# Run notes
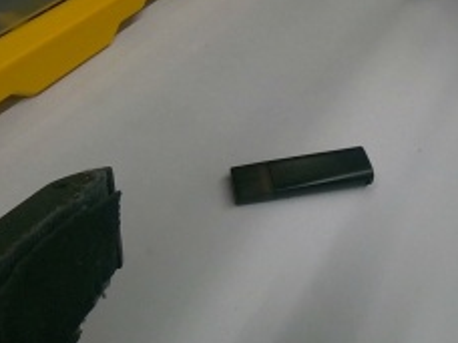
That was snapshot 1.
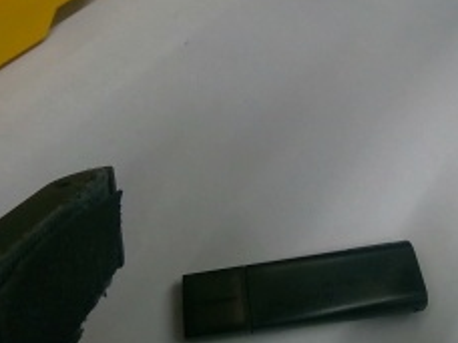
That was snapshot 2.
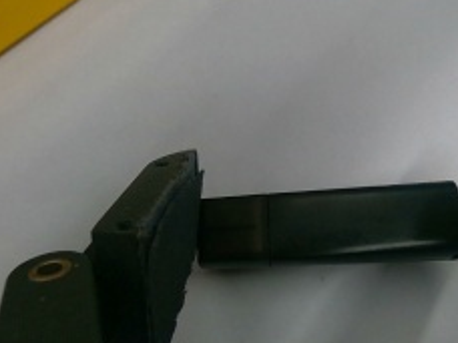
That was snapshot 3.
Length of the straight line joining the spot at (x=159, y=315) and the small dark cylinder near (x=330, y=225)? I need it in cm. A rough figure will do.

Somewhere around 4 centimeters.

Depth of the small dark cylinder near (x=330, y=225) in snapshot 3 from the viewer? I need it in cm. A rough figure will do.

It's 8 centimeters away.

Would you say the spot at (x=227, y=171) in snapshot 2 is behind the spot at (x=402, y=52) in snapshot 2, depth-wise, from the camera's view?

Nope

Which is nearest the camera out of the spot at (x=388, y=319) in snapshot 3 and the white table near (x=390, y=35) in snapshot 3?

The spot at (x=388, y=319) in snapshot 3, it seems.

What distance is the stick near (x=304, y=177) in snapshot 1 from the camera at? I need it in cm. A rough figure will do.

It's about 18 centimeters away.

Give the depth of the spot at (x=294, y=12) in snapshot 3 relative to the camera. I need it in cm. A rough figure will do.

That's 15 centimeters.

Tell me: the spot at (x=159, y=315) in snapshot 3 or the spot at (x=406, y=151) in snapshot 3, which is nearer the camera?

The spot at (x=159, y=315) in snapshot 3 is nearer.

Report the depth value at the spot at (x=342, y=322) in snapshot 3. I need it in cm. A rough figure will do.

10 centimeters, roughly.

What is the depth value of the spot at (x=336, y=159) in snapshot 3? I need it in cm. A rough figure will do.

Roughly 13 centimeters from the viewpoint.

